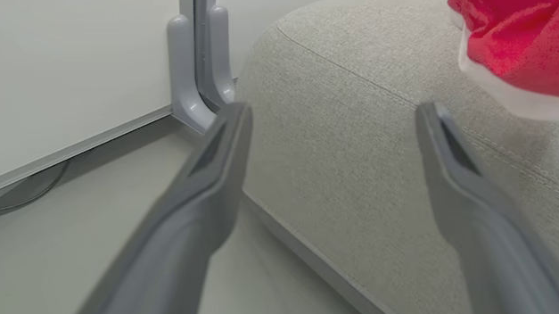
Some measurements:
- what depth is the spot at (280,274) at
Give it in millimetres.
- 649 mm.
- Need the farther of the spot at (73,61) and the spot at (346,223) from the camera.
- The spot at (73,61).
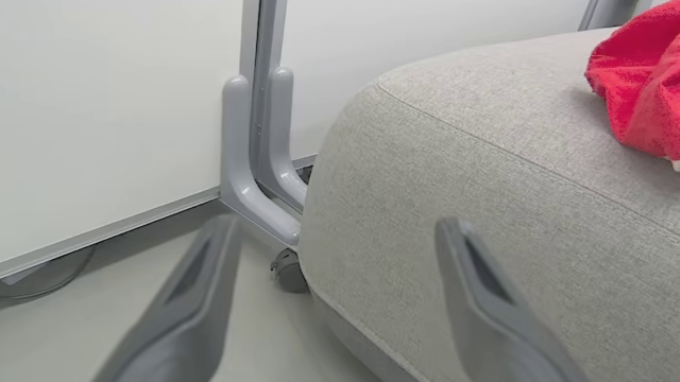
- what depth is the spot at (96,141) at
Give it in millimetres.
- 584 mm.
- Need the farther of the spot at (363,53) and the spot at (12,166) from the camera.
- The spot at (363,53).
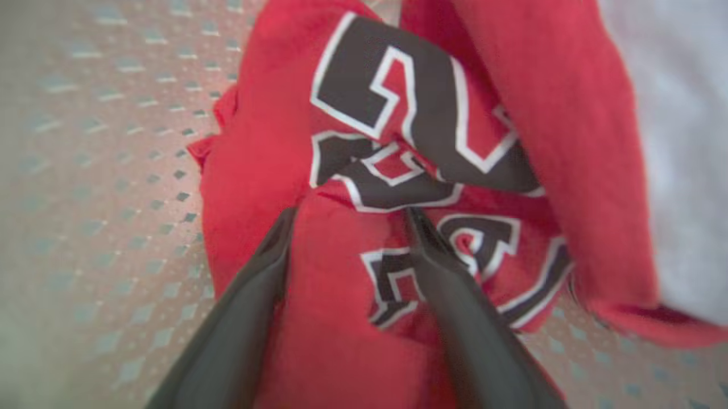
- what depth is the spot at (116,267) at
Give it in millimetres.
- 112 mm.
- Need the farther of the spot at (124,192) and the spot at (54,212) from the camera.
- The spot at (124,192).
